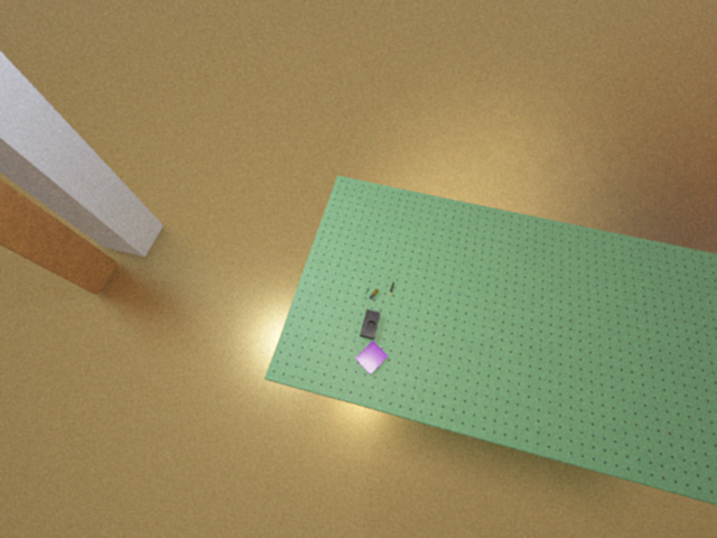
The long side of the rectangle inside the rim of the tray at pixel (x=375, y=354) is 2.9 in.
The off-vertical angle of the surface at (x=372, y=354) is 90°.
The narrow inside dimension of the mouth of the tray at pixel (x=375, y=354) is 2.5 in.
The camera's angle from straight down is 25°.
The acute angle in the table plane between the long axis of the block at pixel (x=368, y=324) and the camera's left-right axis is 76°.
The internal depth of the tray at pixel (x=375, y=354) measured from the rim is 0.3 in.
